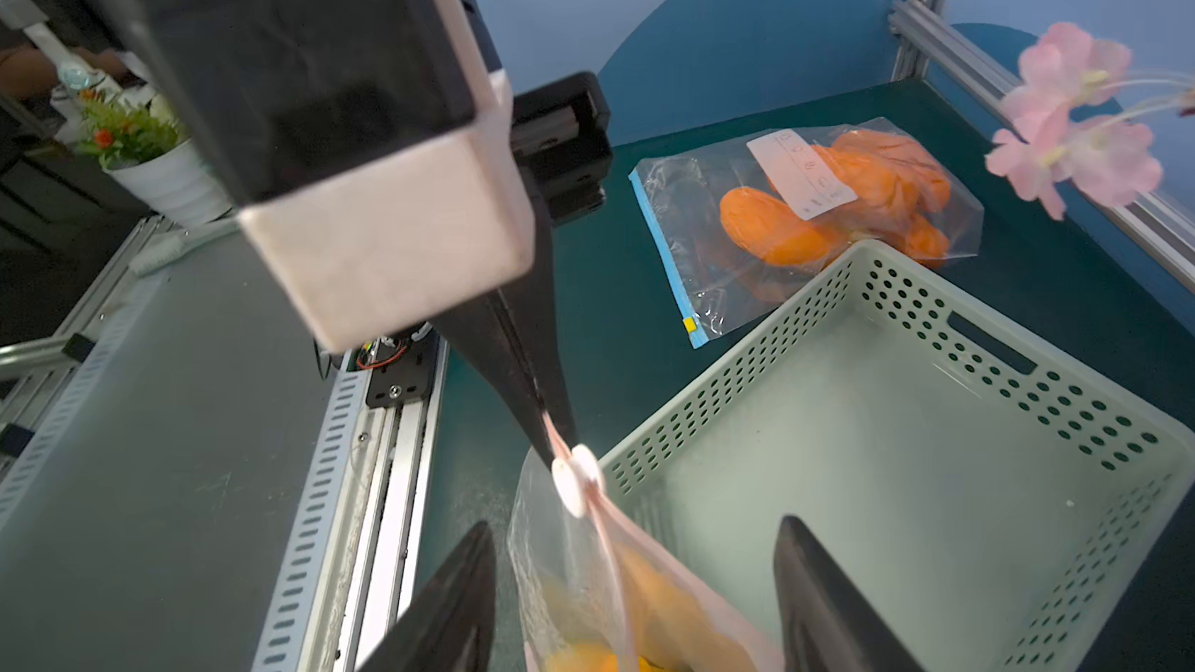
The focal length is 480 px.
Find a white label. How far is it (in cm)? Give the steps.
Location: (802, 173)
Opposite edges: (778, 192), (818, 156)
Apparent span = √((818 − 778)² + (192 − 156)²) = 54 px
Actual span ≈ 6.1 cm
Depth = focal length × actual span / apparent span = 480 × 6.1 / 54 = 54.2 cm
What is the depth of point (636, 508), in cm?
41.9
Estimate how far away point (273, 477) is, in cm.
50.1
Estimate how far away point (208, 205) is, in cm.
82.2
